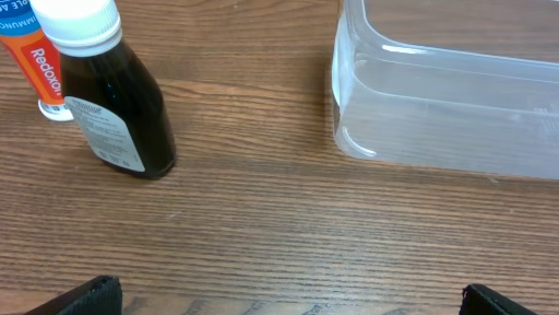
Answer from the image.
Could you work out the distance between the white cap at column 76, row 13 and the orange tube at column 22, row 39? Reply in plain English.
Straight-line distance, the white cap at column 76, row 13 to the orange tube at column 22, row 39: 85 mm.
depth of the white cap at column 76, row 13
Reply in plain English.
Relative to the camera, the white cap at column 76, row 13 sits at a depth of 141 mm.
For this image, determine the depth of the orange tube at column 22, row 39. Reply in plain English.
The range from the camera to the orange tube at column 22, row 39 is 199 mm.
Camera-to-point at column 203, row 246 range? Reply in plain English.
Measured from the camera, the point at column 203, row 246 is 202 mm away.
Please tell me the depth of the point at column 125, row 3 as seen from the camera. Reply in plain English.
Seen from the camera, the point at column 125, row 3 lies at a depth of 329 mm.
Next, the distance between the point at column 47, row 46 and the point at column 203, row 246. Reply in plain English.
Going straight from the point at column 47, row 46 to the point at column 203, row 246 covers 145 mm.
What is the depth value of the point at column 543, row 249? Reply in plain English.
The distance between the camera and the point at column 543, row 249 comes out to 215 mm.
